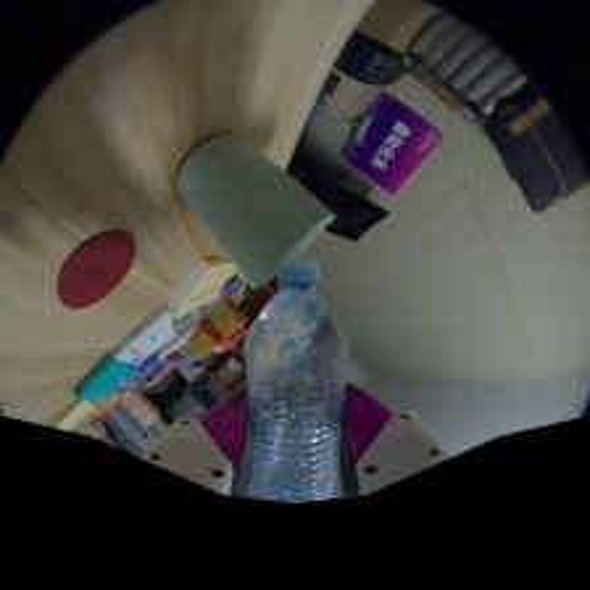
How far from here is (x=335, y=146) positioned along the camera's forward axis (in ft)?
4.541

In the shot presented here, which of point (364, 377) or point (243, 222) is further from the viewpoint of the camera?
point (364, 377)

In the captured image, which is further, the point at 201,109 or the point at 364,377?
the point at 364,377

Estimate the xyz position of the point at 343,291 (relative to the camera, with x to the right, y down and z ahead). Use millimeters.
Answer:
(562, -31, 2703)

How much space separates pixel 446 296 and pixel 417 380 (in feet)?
5.672

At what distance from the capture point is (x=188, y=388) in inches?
123.39

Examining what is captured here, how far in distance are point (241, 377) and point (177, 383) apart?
108.0 cm

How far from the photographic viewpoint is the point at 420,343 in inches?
87.73

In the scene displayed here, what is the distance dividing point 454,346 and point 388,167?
1.753 meters

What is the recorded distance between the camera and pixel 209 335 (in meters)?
0.744

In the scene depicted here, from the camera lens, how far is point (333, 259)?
2.411 metres

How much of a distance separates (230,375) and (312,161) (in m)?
3.007

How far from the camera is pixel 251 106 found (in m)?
0.148

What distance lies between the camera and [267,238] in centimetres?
12.9

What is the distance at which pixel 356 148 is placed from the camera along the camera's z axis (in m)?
1.251

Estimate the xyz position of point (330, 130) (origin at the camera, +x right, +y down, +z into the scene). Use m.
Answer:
(0.239, -1.145, 1.301)

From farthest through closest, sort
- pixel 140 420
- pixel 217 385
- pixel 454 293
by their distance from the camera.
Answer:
pixel 217 385
pixel 454 293
pixel 140 420

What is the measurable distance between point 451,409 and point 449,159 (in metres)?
2.424

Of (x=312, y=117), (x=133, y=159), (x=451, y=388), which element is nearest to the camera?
(x=133, y=159)

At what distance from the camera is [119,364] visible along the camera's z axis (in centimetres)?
32.8

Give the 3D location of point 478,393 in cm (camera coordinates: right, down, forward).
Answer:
(196.5, 108.3, 168.5)

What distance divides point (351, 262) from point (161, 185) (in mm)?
2179

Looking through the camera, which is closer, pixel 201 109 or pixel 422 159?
pixel 201 109
